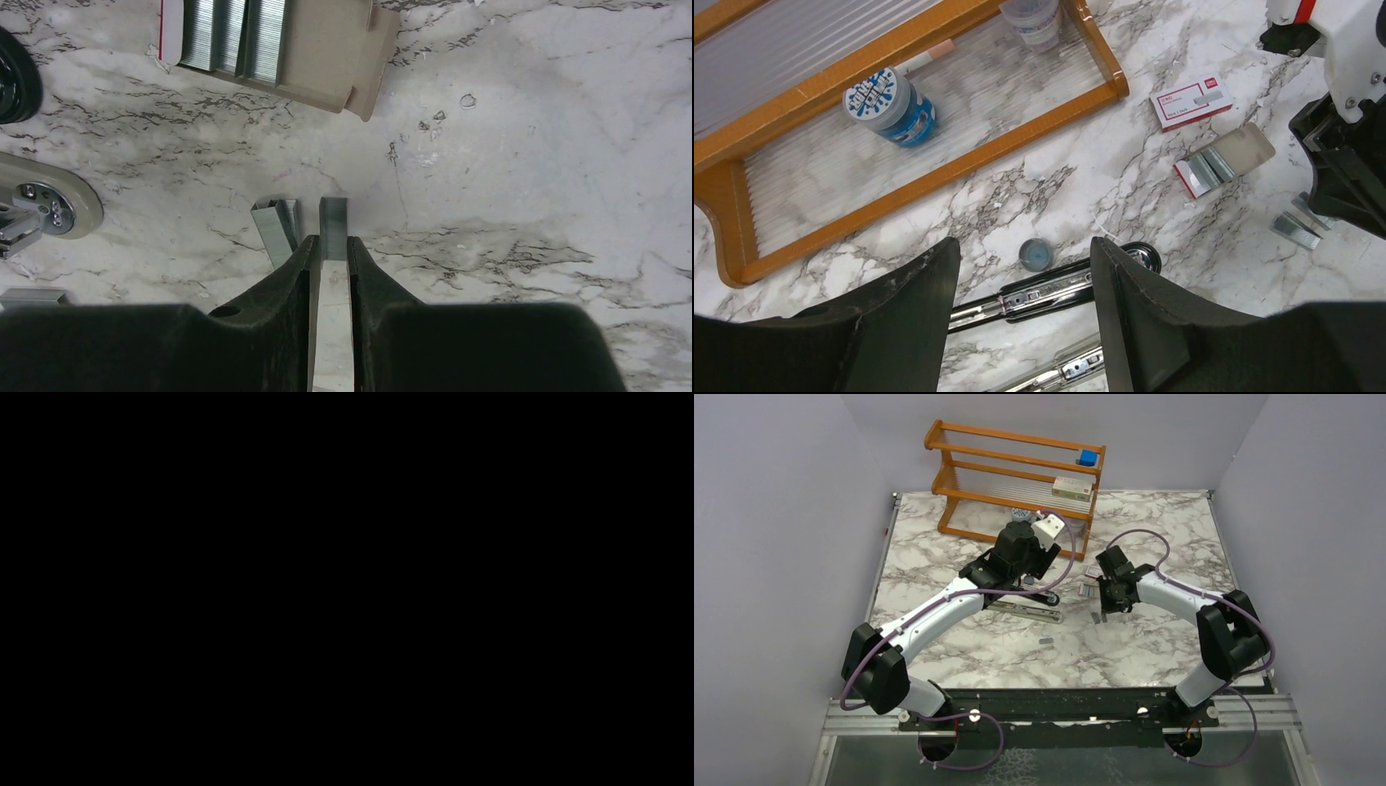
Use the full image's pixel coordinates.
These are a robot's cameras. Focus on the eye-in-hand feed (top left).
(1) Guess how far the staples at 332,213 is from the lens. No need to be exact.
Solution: 0.17 m
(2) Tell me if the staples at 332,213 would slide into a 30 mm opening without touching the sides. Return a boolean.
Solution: true
